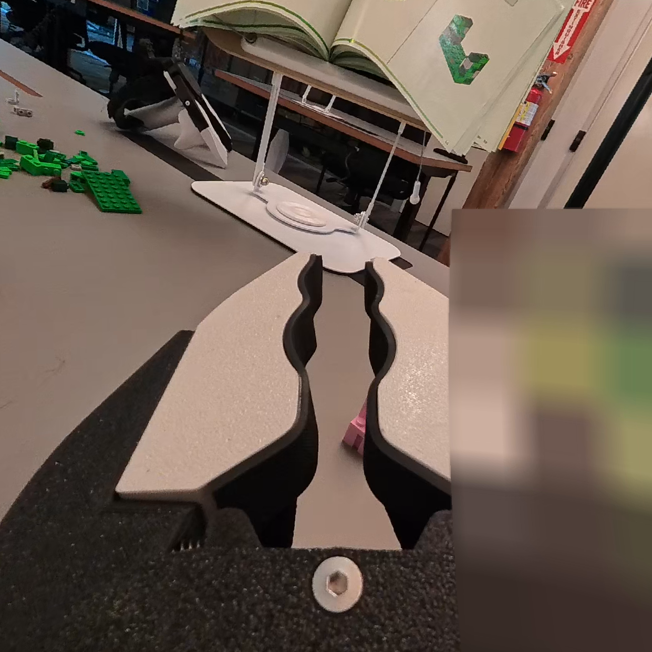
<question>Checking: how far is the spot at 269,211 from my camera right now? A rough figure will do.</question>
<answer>48 centimetres</answer>
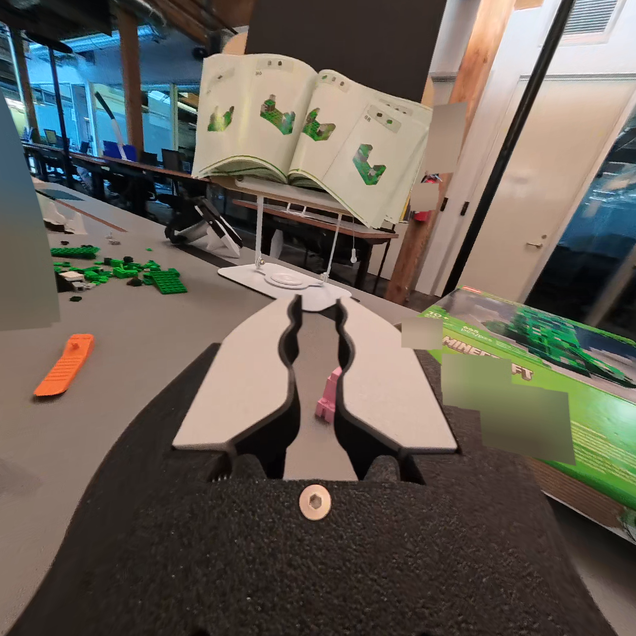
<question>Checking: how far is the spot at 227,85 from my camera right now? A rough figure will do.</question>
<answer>40 centimetres</answer>
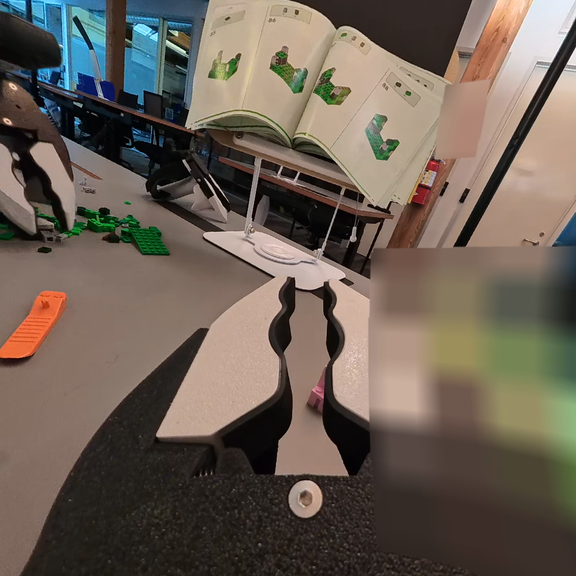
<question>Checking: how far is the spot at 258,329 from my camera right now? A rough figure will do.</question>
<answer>9 centimetres</answer>
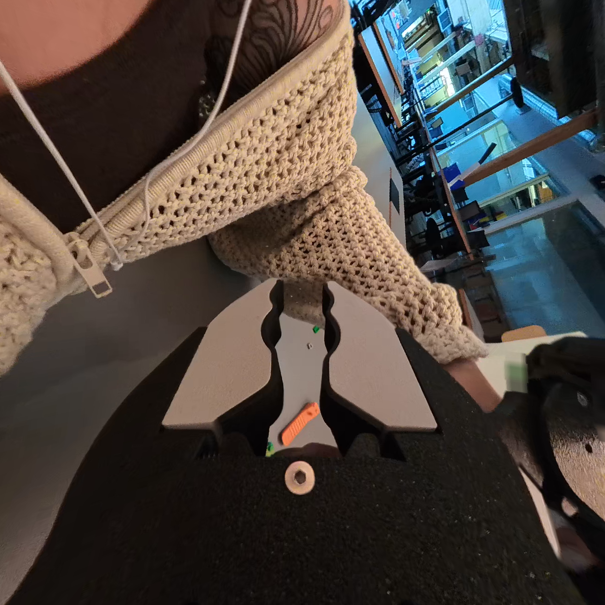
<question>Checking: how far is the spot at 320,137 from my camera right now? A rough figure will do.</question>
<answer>15 centimetres</answer>
